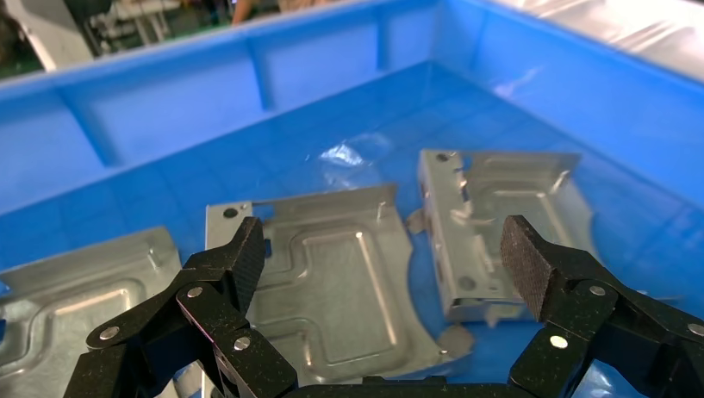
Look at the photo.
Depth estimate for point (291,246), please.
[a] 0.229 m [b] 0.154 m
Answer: a
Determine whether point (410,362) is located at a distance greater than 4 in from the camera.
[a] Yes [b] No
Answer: a
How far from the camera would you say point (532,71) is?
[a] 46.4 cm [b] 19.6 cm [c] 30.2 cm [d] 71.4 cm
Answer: c
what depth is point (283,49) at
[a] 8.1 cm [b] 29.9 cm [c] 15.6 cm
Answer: b
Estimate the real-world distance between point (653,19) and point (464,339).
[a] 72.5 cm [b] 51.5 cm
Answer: b
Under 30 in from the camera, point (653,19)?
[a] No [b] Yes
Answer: b
